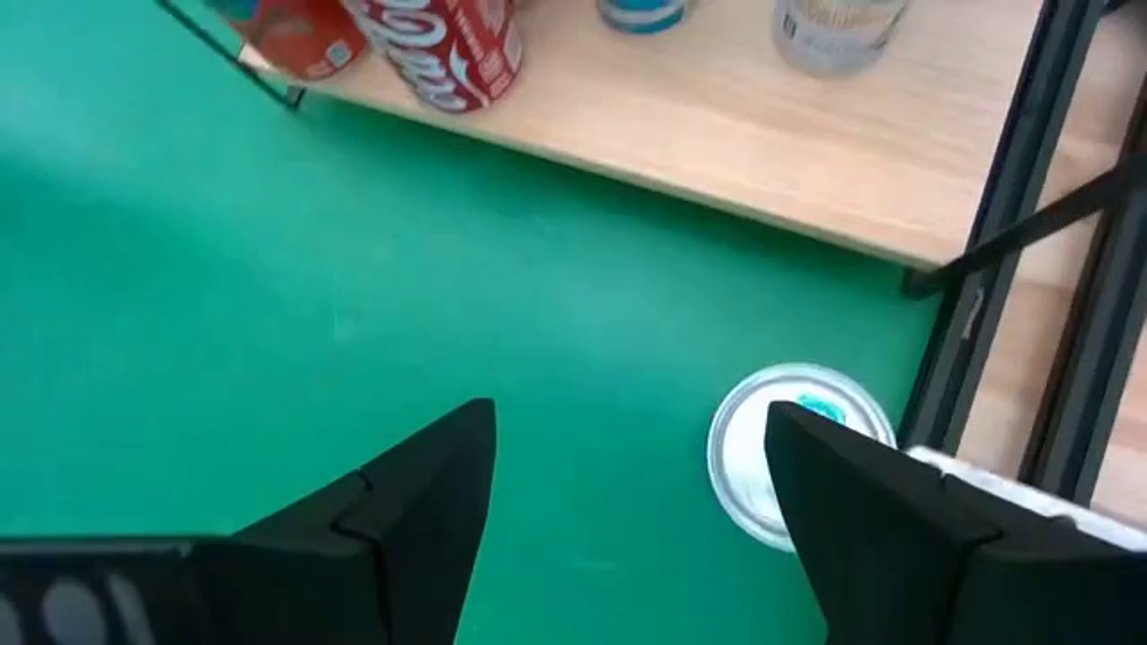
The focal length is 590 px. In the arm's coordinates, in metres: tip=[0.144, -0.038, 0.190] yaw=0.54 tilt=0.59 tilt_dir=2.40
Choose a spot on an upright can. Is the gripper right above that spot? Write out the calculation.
Upright can: at (746, 455)
Where the gripper would land: (673, 439)
Offset right in the image ~ 0.025 m
Offset up in the image ~ -0.007 m
Image right, in the arm's axes = (cos(yaw), sin(yaw)) = (cos(0.54), sin(0.54)) = (0.858, 0.514)
Image up, in the arm's axes = (-sin(yaw), cos(yaw)) = (-0.514, 0.858)
Move = offset right * image right + offset up * image up = 0.025 * (0.858, 0.514) + (-0.007) * (-0.514, 0.858) = (0.025, 0.007) m
New position = tip + move = (0.144, -0.038) + (0.025, 0.007) = (0.169, -0.031) m
Distance to move = sqrt(0.025**2 + 0.007**2) = 0.026 m
Lined up (within 0.02 m)? 0.026 >= 0.02, so no
